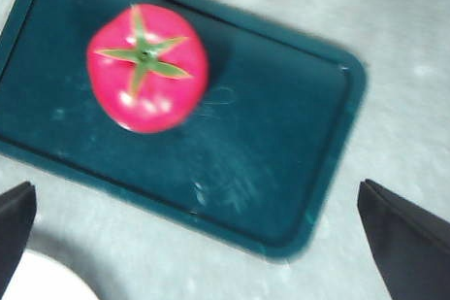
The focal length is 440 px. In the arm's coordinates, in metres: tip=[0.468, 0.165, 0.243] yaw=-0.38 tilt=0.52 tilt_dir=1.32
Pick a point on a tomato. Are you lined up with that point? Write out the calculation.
Tomato: at (146, 62)
Spot straight below the gripper: (214, 169)
Offset right in the image ≈ -0.040 m
Offset up in the image ≈ 0.065 m
Image right, in the arm's axes = (cos(yaw), sin(yaw)) = (cos(-0.38), sin(-0.38)) = (0.929, -0.371)
Image up, in the arm's axes = (-sin(yaw), cos(yaw)) = (0.371, 0.929)
Move = offset right × image right + offset up × image up = -0.040 × (0.929, -0.371) + 0.065 × (0.371, 0.929) = (-0.013, 0.075) m
Goal = tip + move = (0.468, 0.165) + (-0.013, 0.075) = (0.455, 0.240) m
Distance to move = √((-0.013)² + 0.075²) = 0.076 m
Lined up (within 0.02 m)? 0.076 ≥ 0.02, so no
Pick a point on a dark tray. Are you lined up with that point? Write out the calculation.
Dark tray: at (241, 174)
Spot straight below the gripper: (214, 169)
Offset right in the image ≈ 0.019 m
Offset up in the image ≈ -0.003 m
Image right, in the arm's axes = (cos(yaw), sin(yaw)) = (cos(-0.38), sin(-0.38)) = (0.929, -0.371)
Image up, in the arm's axes = (-sin(yaw), cos(yaw)) = (0.371, 0.929)
Move = offset right × image right + offset up × image up = 0.019 × (0.929, -0.371) + (-0.003) × (0.371, 0.929) = (0.017, -0.010) m
Goal = tip + move = (0.468, 0.165) + (0.017, -0.010) = (0.485, 0.155) m
Distance to move = √(0.017² + (-0.010)²) = 0.01972 m
Lined up (within 0.02 m)? 0.01972 < 0.02, so yes
